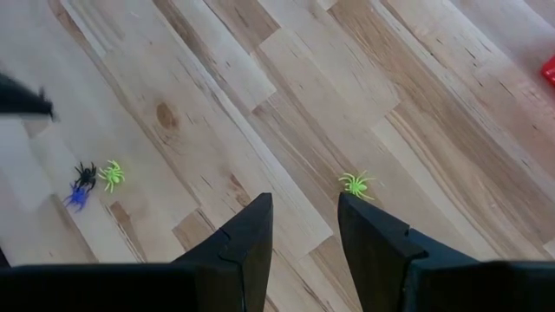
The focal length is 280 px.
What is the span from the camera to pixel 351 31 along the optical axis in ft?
0.912

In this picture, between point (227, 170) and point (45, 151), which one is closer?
point (227, 170)

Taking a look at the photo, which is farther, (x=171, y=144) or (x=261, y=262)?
(x=171, y=144)

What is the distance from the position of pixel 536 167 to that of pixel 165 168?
349 mm

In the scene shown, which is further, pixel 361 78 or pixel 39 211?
pixel 39 211

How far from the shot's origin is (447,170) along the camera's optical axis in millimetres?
254

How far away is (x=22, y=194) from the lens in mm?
324

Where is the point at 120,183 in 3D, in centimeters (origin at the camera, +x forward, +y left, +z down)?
(30.5, 17.5, 2.9)

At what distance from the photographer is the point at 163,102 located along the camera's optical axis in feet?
0.999

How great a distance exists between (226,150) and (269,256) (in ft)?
0.675

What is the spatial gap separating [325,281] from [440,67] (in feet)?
0.747

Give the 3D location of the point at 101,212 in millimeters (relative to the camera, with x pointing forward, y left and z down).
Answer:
(306, 197, 61)

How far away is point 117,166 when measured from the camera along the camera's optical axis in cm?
30.6

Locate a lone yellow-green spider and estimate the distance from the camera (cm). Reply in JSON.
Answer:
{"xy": [355, 184], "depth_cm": 26.6}

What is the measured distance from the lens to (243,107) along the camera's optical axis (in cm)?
29.0

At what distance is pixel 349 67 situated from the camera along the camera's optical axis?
27.6cm

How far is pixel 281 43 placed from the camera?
0.289 meters

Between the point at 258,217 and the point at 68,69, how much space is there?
0.366 m
